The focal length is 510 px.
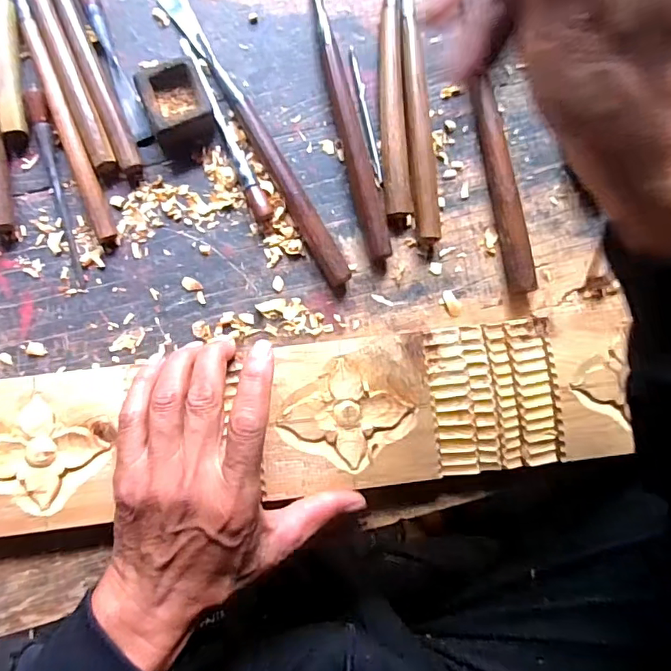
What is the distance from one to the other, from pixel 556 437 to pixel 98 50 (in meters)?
0.43

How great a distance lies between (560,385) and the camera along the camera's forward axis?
1.216 ft

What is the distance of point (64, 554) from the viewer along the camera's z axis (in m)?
0.34

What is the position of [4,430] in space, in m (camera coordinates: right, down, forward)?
(-0.216, 0.061, 0.308)

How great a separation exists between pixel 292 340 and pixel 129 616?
0.20 metres

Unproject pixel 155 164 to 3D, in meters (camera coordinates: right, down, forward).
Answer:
(-0.137, -0.129, 0.356)

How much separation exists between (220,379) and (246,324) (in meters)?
0.06

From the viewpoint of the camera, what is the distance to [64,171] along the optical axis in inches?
13.59

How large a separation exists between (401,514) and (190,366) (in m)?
0.19

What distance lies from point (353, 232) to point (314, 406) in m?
0.13

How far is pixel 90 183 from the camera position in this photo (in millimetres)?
335

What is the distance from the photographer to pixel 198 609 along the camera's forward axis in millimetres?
301

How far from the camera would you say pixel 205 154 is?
358 mm

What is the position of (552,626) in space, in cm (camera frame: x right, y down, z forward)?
(16.2, 22.3, 43.6)

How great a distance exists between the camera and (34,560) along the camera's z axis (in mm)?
341

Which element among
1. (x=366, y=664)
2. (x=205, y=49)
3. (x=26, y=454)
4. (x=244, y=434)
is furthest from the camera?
(x=366, y=664)

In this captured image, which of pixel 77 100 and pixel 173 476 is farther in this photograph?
pixel 77 100

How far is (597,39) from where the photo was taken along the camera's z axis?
0.18 meters

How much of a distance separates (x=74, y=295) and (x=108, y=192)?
80mm

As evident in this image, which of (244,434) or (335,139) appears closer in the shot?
(244,434)

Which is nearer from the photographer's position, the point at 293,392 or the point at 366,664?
the point at 293,392

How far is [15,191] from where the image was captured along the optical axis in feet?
1.11

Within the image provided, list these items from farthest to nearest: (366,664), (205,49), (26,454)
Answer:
1. (366,664)
2. (205,49)
3. (26,454)
